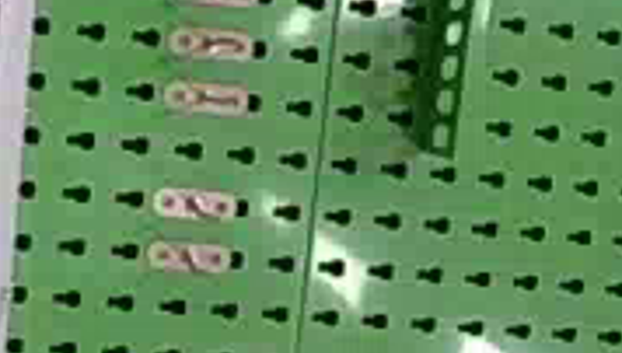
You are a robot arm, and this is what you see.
In the actual world, the surface at (214, 169) is how far from the green pegboard at (110, 330)?
~8.0 inches.
What's the 3D distance the surface at (588, 40) to the surface at (358, 281)?
~14.2 inches.
What distance separates the green pegboard at (110, 330) from the camera?
~30.7 inches.
Give me the depth of the surface at (235, 235).
~31.5 inches.
